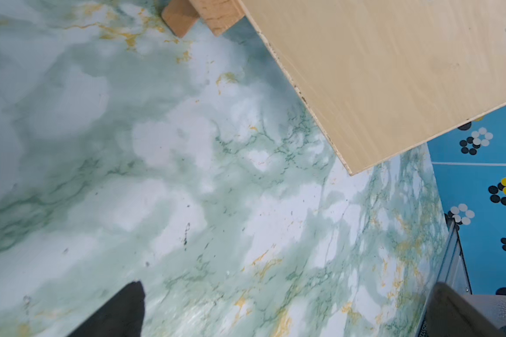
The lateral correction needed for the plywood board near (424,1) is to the right.
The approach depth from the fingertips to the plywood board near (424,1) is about 12.2cm.
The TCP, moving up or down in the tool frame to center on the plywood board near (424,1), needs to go 7.5cm up.
